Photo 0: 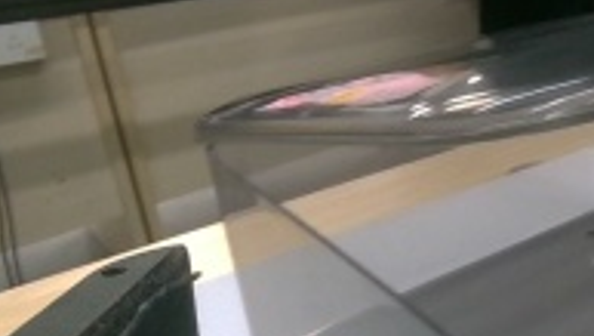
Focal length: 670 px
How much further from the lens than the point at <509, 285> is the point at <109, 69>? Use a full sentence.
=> The point at <109, 69> is more remote from the camera than the point at <509, 285> by 43.1in.
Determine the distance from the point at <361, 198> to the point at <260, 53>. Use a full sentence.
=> The distance of the point at <361, 198> from the point at <260, 53> is about 50.4in.
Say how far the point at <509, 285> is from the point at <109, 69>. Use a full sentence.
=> From the point at <509, 285> to the point at <109, 69> it is 47.5in.
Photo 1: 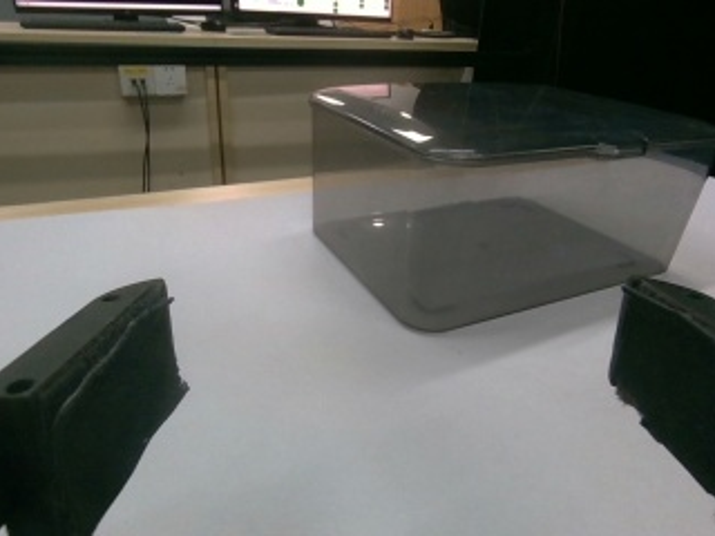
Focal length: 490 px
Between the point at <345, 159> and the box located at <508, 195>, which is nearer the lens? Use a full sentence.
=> The nearer to the camera, of the box located at <508, 195> and the point at <345, 159>, is the box located at <508, 195>.
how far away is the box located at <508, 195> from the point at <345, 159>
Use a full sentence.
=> The direct distance between the point at <345, 159> and the box located at <508, 195> works out to 4.1in.
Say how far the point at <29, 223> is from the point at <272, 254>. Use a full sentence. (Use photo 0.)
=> Going straight from the point at <29, 223> to the point at <272, 254> covers 51.2in.
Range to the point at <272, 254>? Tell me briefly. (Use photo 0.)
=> The point at <272, 254> sits 7.7in from the camera.
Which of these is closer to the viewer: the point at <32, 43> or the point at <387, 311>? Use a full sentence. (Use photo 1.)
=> Depth-wise, of the point at <32, 43> and the point at <387, 311>, the nearer is the point at <387, 311>.
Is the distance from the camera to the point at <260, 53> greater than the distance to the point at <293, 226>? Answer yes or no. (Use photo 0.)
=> Yes
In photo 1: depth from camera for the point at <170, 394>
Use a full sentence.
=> From where the picture was taken, the point at <170, 394> is about 3.5in away.
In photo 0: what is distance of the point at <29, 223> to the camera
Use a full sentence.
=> The camera sees the point at <29, 223> at a depth of 54.9in.
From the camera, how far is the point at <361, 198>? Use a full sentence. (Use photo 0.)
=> The point at <361, 198> has a depth from the camera of 11.2in.
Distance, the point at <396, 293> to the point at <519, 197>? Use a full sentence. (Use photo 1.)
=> The straight-line distance between the point at <396, 293> and the point at <519, 197> is 3.2in.
